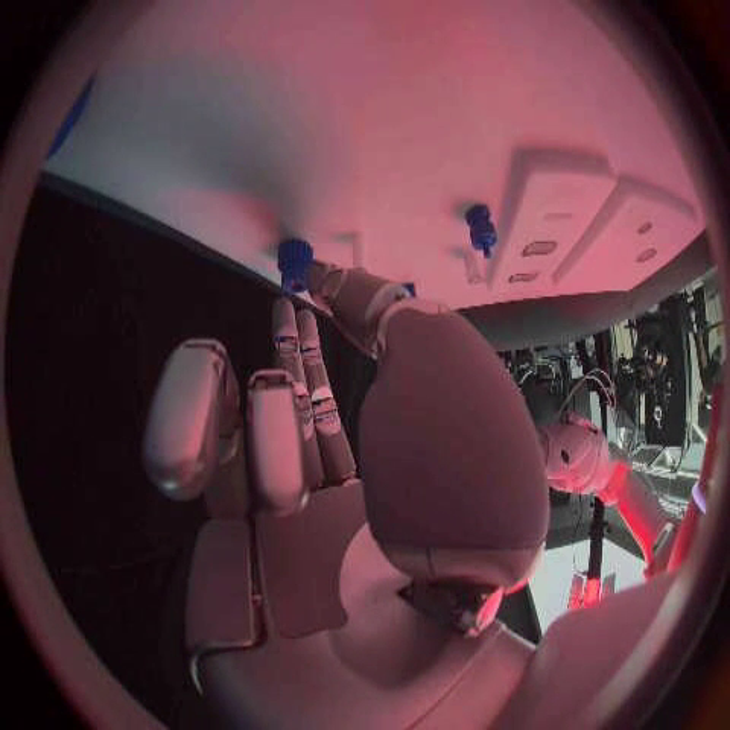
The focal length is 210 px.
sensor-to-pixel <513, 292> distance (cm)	16.0
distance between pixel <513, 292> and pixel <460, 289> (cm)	5.8
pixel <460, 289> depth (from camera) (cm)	16.8
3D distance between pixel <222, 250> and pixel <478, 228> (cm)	14.4
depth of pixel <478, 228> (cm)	8.4
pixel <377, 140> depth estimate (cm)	5.6
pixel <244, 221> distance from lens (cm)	8.5
